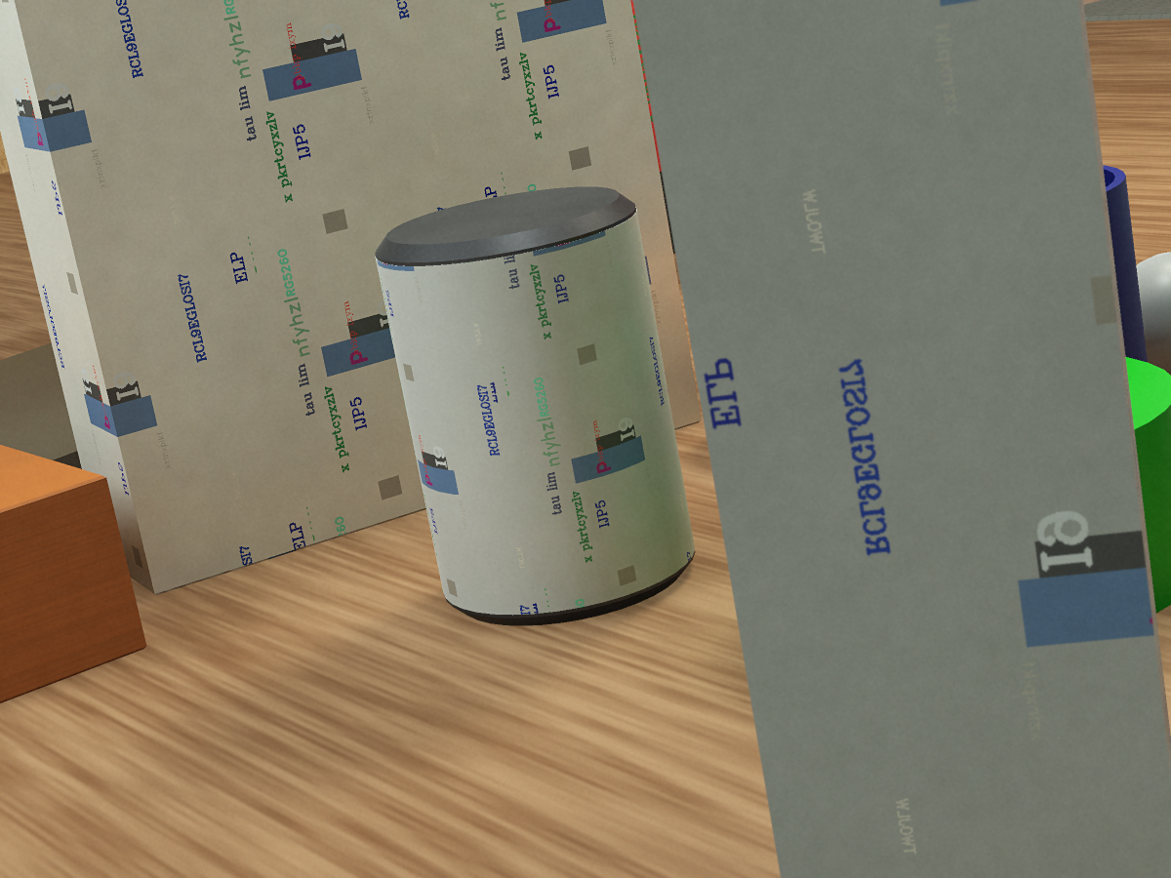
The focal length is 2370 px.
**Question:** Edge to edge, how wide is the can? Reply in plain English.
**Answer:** I'd put it at 7.2 centimeters.

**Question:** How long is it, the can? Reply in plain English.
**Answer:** I'd say 12.4 centimeters.

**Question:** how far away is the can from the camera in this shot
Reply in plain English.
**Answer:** 63.7 centimeters, roughly.

